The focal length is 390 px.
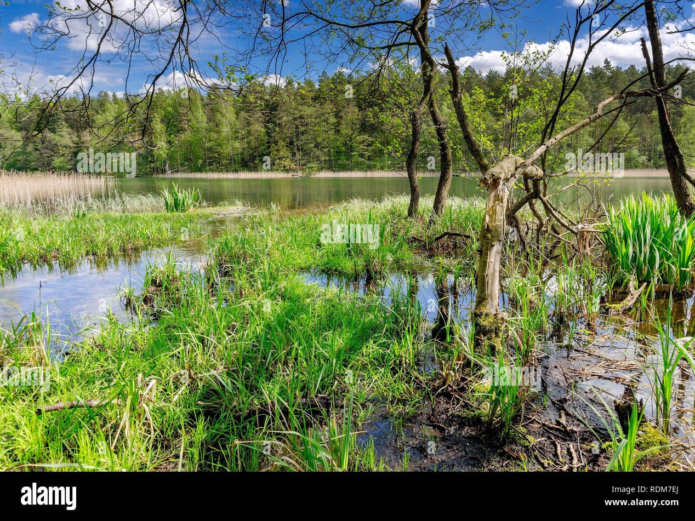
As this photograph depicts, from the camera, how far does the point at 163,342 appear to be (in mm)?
3431

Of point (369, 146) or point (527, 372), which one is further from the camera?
point (369, 146)

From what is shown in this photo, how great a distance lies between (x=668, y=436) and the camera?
89.7 inches

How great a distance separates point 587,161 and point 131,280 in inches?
303

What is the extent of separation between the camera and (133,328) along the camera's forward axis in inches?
143

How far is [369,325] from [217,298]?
161cm

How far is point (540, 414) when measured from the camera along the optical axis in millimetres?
2649

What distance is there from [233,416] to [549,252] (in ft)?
22.0

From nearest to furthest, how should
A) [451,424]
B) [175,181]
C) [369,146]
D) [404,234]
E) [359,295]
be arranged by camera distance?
1. [451,424]
2. [359,295]
3. [404,234]
4. [175,181]
5. [369,146]

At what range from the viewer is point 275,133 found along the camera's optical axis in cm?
4777

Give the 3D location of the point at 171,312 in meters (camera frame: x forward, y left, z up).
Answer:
(3.84, 1.72, -0.51)

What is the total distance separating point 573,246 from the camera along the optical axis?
6110 mm

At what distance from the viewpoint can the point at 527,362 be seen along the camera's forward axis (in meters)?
3.24

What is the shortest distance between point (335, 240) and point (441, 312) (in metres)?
3.96

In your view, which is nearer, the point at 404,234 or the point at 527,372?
the point at 527,372

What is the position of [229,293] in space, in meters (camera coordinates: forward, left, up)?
(4.51, 1.35, -0.38)

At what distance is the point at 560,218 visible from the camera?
518 cm

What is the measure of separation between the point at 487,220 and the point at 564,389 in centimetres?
141

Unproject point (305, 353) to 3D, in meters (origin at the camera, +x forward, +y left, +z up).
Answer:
(3.27, 0.35, -0.77)

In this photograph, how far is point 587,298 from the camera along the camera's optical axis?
4.45 meters

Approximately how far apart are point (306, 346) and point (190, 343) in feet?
3.26

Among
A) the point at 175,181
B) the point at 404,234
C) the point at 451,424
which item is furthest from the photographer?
the point at 175,181
